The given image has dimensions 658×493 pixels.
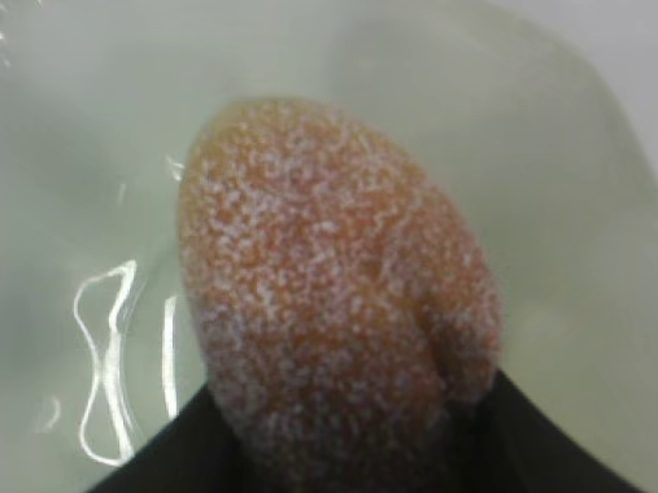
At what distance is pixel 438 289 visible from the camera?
9.4cm

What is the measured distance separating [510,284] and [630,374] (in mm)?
39

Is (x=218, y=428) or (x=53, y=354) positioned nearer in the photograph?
(x=218, y=428)

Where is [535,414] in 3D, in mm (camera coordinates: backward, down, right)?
(-92, 24, 30)

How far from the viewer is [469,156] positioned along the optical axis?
6.68 inches

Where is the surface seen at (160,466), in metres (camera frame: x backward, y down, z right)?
(-0.081, 0.027, -0.021)

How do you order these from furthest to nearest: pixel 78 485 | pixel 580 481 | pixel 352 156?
pixel 78 485 → pixel 352 156 → pixel 580 481

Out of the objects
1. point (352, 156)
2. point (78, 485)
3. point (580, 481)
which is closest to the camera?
point (580, 481)

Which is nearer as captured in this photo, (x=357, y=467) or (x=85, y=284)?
(x=357, y=467)

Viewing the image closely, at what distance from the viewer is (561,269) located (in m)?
0.172

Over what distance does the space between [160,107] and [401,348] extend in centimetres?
11.1

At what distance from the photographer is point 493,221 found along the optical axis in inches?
6.81

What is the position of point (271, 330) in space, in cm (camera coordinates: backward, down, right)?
(-8.8, 1.1, -0.8)

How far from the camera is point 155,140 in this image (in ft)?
0.566

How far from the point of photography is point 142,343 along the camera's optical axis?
18.2 cm

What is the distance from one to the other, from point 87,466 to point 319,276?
117 millimetres

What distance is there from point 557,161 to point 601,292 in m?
0.037

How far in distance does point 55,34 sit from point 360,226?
0.358 feet

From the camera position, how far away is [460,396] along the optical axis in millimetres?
93

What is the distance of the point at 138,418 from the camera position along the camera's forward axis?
0.179m

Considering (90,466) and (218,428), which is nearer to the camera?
(218,428)

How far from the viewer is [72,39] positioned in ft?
0.523

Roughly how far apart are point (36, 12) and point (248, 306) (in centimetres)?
11.2
